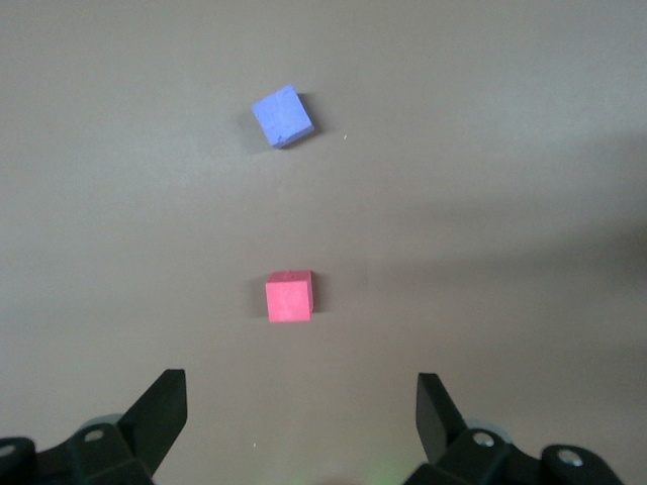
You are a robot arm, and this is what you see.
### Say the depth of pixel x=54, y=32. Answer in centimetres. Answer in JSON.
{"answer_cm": 55.6}

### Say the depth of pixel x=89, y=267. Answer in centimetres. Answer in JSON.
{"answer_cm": 62.2}

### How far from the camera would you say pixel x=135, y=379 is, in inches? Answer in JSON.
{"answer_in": 25.9}

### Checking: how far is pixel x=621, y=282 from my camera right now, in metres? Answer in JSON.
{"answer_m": 0.599}

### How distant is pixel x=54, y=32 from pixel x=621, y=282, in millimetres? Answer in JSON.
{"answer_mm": 919}

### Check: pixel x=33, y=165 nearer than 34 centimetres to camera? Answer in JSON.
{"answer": false}

